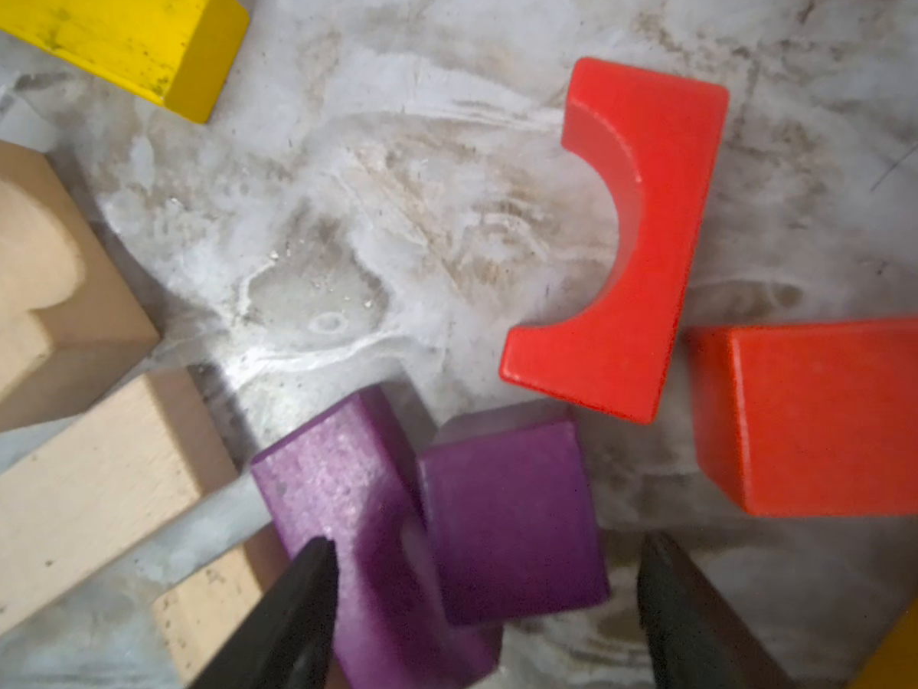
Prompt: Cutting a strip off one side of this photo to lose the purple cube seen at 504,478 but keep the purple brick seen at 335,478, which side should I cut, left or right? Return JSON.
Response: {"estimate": "right"}

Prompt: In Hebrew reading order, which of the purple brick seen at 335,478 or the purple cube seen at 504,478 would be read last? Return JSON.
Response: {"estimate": "the purple brick"}

